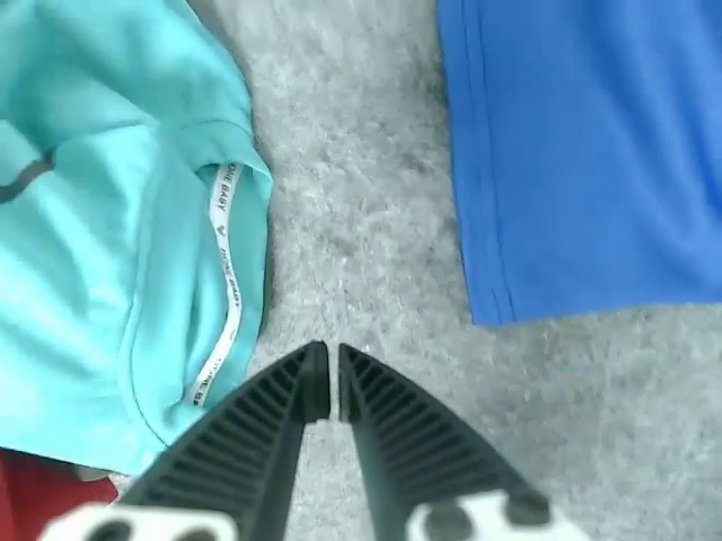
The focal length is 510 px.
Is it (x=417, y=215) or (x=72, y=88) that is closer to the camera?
(x=72, y=88)

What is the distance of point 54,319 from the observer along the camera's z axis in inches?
5.66

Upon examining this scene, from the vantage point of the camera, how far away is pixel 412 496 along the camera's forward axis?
0.268ft

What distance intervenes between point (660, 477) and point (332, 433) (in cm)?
16.7

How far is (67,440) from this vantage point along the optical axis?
0.17m

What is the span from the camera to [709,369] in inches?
9.75

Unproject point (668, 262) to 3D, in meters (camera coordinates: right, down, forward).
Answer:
(0.144, -0.005, 0.239)

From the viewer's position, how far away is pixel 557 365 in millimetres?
249

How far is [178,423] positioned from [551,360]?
0.565ft

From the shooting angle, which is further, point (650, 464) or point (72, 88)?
point (650, 464)

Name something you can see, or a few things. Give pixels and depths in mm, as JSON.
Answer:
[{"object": "teal shirt", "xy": [100, 225], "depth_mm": 150}]

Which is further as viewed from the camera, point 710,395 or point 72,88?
point 710,395

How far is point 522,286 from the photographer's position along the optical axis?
24.3 cm

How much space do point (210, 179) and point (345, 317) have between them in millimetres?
89

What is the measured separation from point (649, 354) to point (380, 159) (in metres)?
0.16

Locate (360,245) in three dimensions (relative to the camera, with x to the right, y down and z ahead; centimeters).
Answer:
(0.0, -1.3, 24.2)

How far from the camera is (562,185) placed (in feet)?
0.77

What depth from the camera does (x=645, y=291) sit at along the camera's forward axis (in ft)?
0.79
